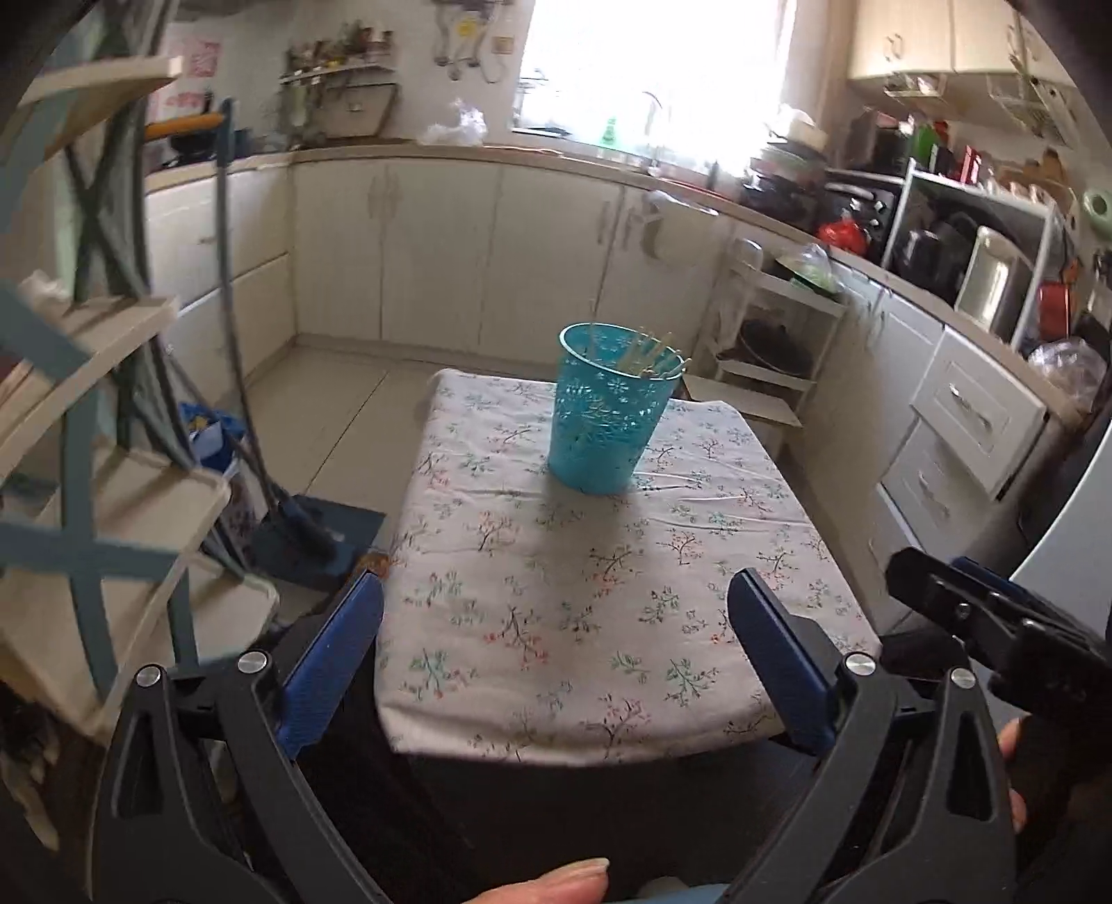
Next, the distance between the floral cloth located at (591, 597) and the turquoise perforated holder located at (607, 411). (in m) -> approximately 0.176 m
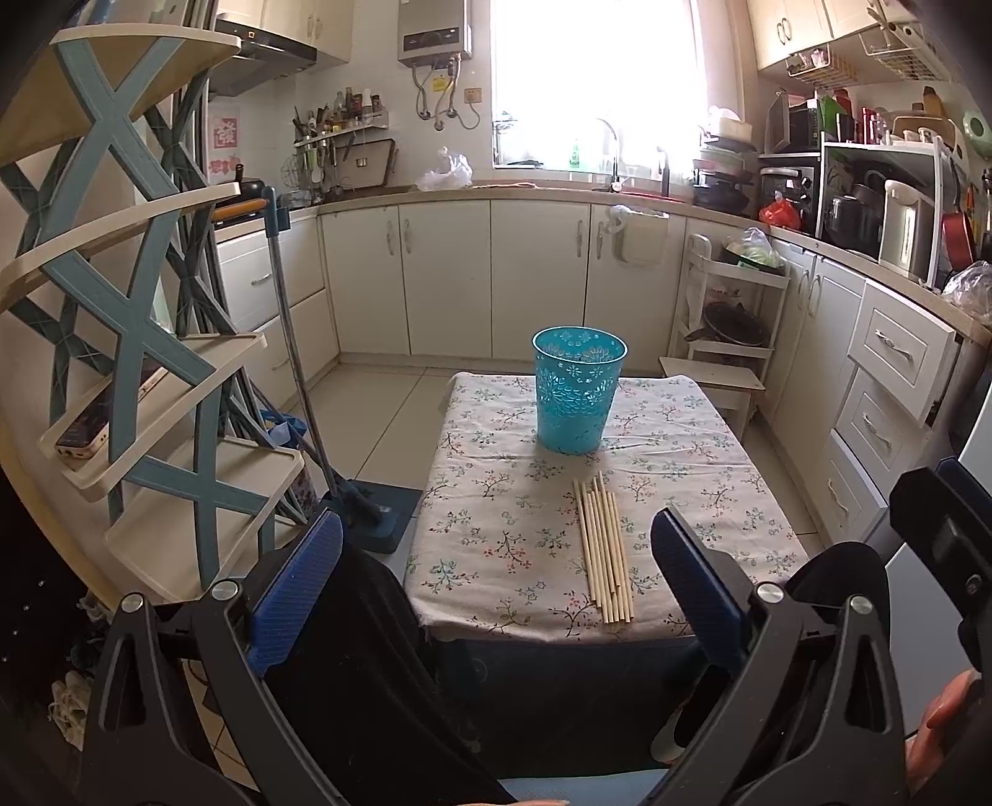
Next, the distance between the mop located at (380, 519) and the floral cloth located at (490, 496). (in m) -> approximately 0.533 m
